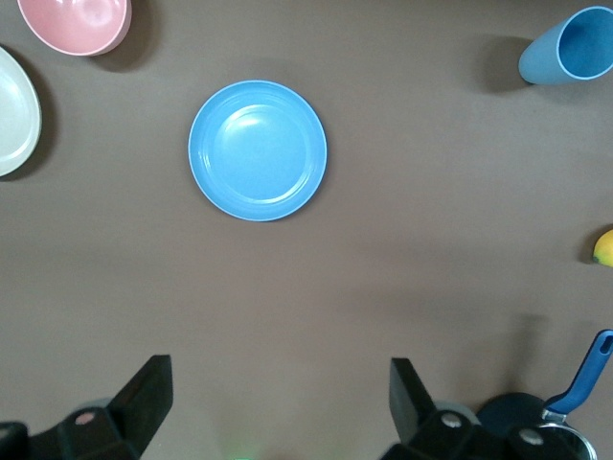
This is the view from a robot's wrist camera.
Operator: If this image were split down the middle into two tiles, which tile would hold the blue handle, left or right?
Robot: right
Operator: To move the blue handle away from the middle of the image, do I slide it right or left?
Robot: right
